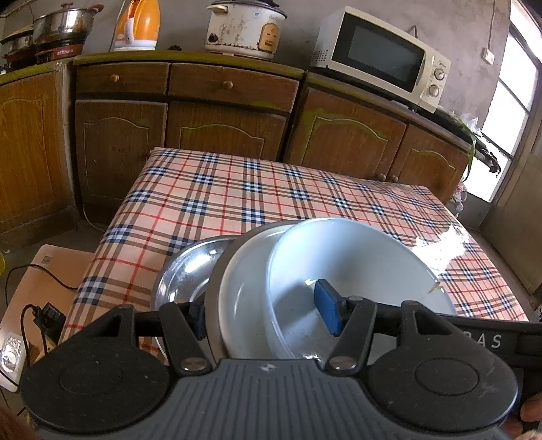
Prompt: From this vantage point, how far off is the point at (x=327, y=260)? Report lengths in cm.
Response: around 16.2cm

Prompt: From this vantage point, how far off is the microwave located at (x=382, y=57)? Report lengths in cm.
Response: around 63.2cm

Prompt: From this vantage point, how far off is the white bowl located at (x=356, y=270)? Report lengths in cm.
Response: around 16.7cm

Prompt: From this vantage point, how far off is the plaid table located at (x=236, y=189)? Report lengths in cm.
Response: around 48.1cm

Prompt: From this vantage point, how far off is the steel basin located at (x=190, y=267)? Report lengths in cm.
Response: around 28.0cm

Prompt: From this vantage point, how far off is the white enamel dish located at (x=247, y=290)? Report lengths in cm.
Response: around 11.2cm

